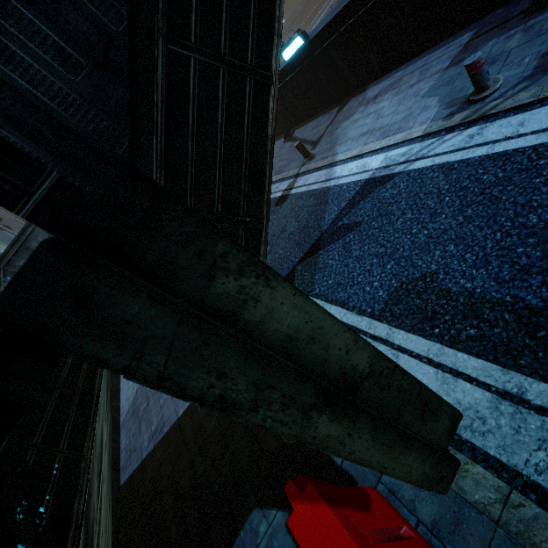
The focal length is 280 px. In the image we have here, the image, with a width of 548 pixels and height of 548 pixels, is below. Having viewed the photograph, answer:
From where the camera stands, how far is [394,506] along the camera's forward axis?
2.47m

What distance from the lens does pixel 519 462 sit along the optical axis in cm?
213

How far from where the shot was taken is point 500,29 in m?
5.29

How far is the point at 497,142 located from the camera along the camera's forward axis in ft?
12.8

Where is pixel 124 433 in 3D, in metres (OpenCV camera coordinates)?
(-4.11, 4.38, 7.66)

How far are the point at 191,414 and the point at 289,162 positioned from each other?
852cm

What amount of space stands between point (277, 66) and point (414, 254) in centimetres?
319

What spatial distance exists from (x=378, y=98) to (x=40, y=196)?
9031 mm

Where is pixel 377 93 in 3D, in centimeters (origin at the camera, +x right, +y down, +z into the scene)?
(285, -499, 783)

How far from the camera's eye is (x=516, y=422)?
2236mm

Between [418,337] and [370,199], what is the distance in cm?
303

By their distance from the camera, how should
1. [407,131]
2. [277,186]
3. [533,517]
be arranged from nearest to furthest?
[533,517] < [407,131] < [277,186]

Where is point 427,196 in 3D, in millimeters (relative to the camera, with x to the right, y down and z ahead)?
(2338, -1186, 4308)

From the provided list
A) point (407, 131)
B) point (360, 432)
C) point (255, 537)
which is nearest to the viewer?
point (360, 432)

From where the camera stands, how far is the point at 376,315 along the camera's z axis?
378cm

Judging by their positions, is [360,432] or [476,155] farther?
[476,155]

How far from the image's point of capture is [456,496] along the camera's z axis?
2.22m

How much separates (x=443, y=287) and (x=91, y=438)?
3.74 metres

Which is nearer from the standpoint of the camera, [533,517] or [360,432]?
[360,432]

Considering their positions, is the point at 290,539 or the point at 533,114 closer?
the point at 290,539

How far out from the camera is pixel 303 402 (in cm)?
73

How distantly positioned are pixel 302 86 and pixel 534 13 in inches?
264

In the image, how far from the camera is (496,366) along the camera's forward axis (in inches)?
99.6
